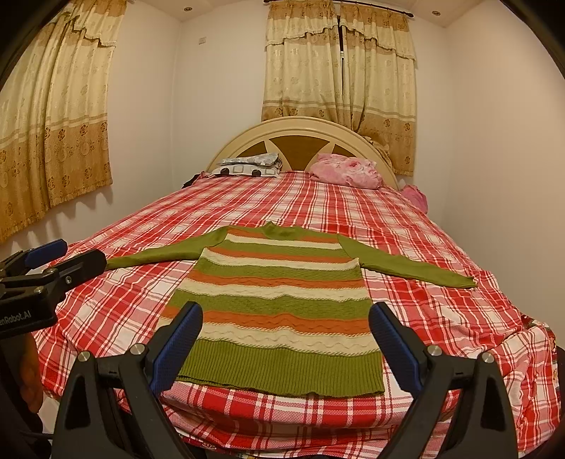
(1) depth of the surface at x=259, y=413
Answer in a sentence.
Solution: From where the picture was taken, the surface at x=259, y=413 is about 8.4 in away.
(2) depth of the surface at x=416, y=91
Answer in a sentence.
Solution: From where the picture was taken, the surface at x=416, y=91 is about 51.6 in away.
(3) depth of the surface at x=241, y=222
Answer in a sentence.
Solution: From where the picture was taken, the surface at x=241, y=222 is about 29.1 in away.
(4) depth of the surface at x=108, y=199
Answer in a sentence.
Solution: From where the picture was taken, the surface at x=108, y=199 is about 47.8 in away.
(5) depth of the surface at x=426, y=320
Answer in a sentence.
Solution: From where the picture was taken, the surface at x=426, y=320 is about 13.8 in away.
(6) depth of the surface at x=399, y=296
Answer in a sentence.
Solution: From where the picture was taken, the surface at x=399, y=296 is about 16.7 in away.
